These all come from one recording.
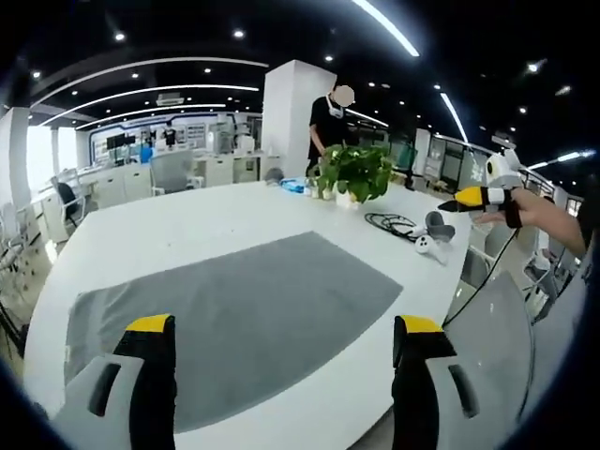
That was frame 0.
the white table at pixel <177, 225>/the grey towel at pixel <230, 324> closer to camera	The grey towel
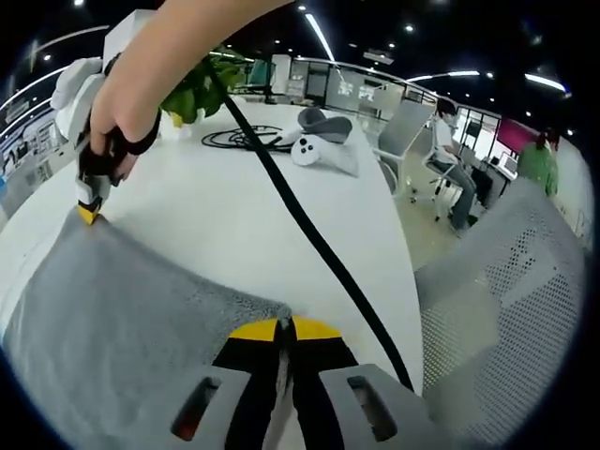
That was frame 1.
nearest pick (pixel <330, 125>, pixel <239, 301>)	Pixel <239, 301>
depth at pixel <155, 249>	6.8 inches
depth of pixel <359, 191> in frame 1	12.4 inches
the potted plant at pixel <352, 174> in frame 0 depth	30.0 inches
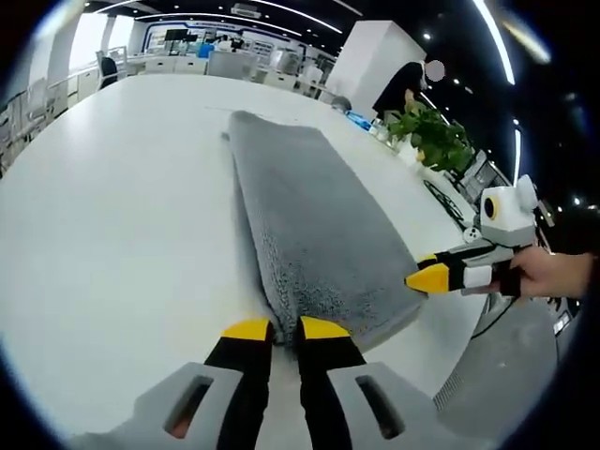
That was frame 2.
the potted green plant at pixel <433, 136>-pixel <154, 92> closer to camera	Pixel <154, 92>
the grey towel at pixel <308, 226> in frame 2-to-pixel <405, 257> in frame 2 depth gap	1.2 inches
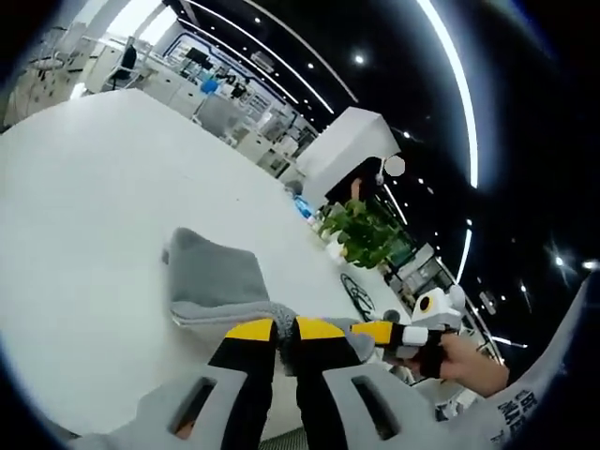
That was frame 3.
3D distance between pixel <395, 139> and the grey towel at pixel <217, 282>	167.6 inches
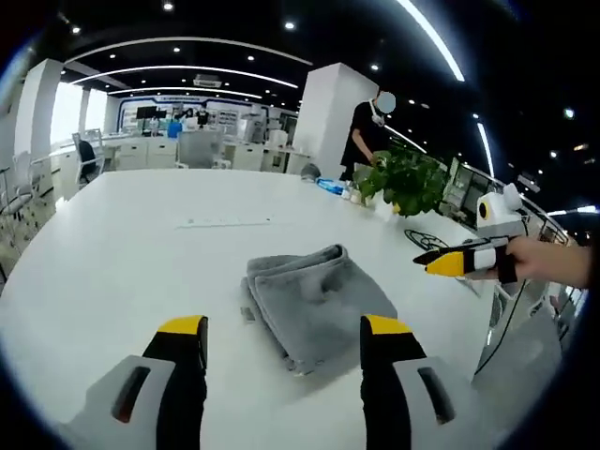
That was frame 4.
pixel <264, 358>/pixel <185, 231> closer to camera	Pixel <264, 358>
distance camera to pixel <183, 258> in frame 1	6.7 inches
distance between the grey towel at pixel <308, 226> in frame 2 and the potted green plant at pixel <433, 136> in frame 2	27.9 inches
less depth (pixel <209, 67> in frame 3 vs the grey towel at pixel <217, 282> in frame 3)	The grey towel at pixel <217, 282> in frame 3
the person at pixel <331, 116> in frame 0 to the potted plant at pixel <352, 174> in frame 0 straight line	46.4 inches
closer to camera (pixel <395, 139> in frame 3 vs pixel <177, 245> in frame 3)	Pixel <177, 245> in frame 3
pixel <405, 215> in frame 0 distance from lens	35.0 inches
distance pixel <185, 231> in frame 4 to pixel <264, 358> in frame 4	12.4 inches
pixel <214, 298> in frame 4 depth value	10.0 inches
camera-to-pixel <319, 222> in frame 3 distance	39.5 inches
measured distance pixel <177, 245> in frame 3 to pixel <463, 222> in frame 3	202.6 inches
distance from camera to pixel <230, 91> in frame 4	196.0 inches
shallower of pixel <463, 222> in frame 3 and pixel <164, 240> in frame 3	Pixel <164, 240> in frame 3
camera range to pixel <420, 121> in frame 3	98.8 inches
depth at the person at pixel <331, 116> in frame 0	63.3 inches
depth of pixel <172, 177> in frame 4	27.4 inches
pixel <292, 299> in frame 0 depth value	14.3 inches
